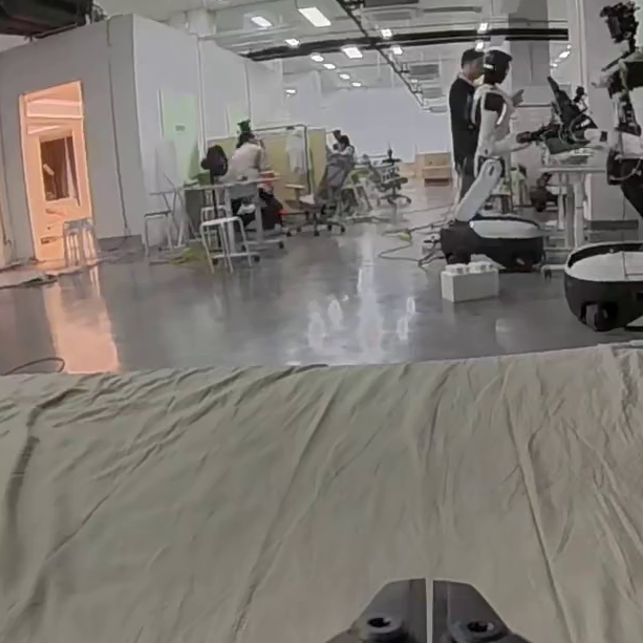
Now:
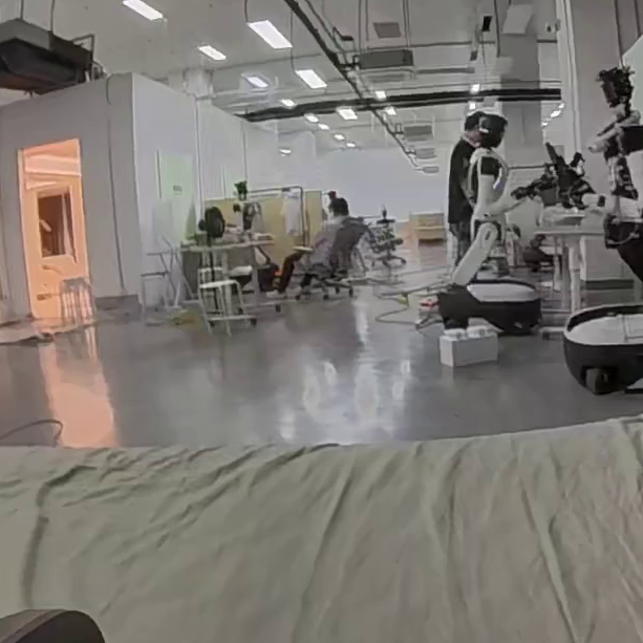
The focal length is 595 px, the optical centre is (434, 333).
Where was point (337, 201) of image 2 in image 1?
[341, 140]
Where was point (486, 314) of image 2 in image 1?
[488, 250]
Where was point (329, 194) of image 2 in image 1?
[334, 132]
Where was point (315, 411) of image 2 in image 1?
[318, 345]
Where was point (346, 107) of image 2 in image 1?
[351, 46]
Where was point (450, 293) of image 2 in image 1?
[452, 229]
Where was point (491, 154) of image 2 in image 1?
[495, 90]
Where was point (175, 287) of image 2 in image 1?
[178, 226]
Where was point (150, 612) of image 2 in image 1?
[129, 520]
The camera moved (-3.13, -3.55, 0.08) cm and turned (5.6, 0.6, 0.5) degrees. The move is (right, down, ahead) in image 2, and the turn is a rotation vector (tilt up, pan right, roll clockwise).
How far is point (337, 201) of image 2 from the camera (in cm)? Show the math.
Match in image 1: (341, 140)
Lens distortion: too large to triangulate
Depth ≈ 692.0 cm
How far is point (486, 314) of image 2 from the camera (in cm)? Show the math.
Match in image 1: (488, 250)
Lens distortion: small
With the camera's turn undone = (488, 250) rotated by (-5.6, -0.6, -0.5) degrees = (481, 308)
Disparity in y = 308 − 314 = -6 px, too small to triangulate
Depth ≈ 397.8 cm
